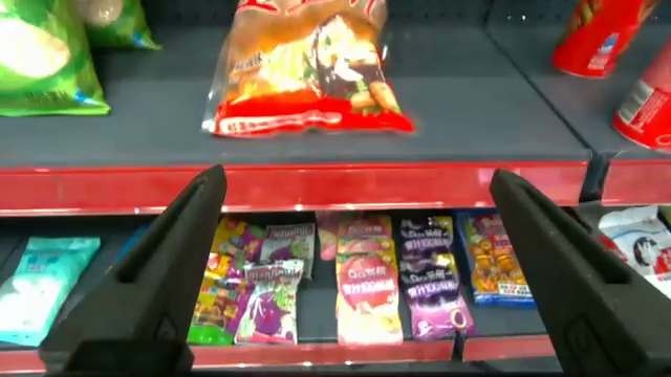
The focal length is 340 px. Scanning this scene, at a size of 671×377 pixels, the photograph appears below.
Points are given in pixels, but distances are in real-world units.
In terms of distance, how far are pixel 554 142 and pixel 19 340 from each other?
79.9cm

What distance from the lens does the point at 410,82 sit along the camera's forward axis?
381 millimetres

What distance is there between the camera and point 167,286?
8.0 cm

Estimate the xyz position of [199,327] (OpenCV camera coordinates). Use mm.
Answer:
(-224, 223, 582)

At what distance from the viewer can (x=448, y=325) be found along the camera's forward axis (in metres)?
0.60

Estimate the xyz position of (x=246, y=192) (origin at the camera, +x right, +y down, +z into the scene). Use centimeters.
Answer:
(-7.2, -0.2, 29.1)

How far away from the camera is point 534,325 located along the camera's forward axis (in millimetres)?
611

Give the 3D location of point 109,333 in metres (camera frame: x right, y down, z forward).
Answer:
(-0.042, 0.026, 0.065)

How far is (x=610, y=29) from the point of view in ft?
1.17

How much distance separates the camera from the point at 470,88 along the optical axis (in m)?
0.37

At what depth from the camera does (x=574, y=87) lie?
0.38 meters

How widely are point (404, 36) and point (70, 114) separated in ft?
1.32

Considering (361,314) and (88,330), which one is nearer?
(88,330)

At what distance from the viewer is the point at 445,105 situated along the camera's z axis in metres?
0.35

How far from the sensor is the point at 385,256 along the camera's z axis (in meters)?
0.66

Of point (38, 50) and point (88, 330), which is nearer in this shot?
point (88, 330)

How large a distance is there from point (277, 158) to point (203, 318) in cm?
43.1

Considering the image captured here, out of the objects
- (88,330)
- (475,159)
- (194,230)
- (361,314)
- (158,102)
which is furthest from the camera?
(361,314)

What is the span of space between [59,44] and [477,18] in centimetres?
50.6

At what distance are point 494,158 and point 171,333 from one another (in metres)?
0.28

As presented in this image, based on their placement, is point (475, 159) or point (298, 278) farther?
point (298, 278)

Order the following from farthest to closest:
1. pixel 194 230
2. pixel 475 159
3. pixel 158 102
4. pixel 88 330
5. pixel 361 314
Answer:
pixel 361 314
pixel 158 102
pixel 475 159
pixel 194 230
pixel 88 330

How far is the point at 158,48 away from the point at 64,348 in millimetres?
474
